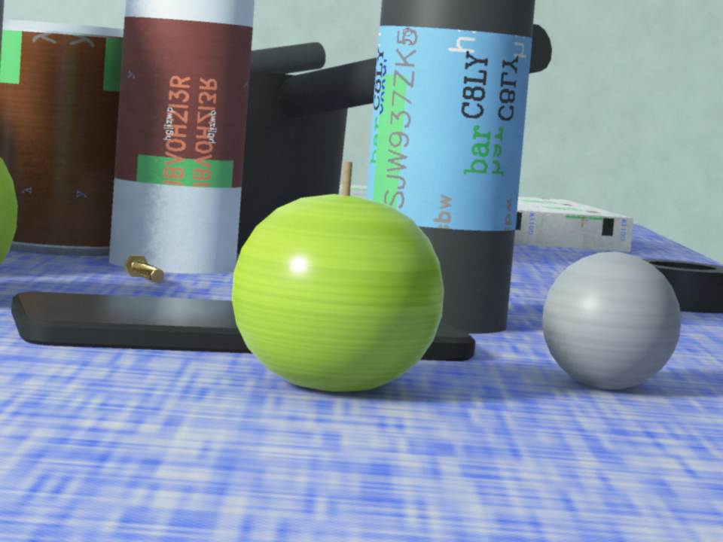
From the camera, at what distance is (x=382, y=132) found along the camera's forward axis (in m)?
0.668

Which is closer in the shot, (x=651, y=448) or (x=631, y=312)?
(x=651, y=448)

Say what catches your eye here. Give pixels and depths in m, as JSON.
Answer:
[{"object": "bolt", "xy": [142, 269], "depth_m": 0.748}, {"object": "ball", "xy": [611, 321], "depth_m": 0.535}]

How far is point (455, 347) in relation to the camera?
1.936ft

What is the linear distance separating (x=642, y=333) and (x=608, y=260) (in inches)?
1.05

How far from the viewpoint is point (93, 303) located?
60.5 cm

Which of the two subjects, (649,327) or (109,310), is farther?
(109,310)

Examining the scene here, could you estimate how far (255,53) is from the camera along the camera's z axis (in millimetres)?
1345

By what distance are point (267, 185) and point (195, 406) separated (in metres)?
0.438

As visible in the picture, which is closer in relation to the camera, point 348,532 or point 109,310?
point 348,532

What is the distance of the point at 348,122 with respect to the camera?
4.147 m

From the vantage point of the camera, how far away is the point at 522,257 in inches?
39.81

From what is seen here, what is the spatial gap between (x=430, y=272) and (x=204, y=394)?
74 millimetres

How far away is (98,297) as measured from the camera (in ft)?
2.041

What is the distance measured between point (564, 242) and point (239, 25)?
1.236 feet

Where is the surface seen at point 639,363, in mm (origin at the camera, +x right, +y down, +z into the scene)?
(87, 29, 541)

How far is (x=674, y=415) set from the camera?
519mm

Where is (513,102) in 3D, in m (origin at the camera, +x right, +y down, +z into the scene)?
(0.058, -0.065, 0.663)
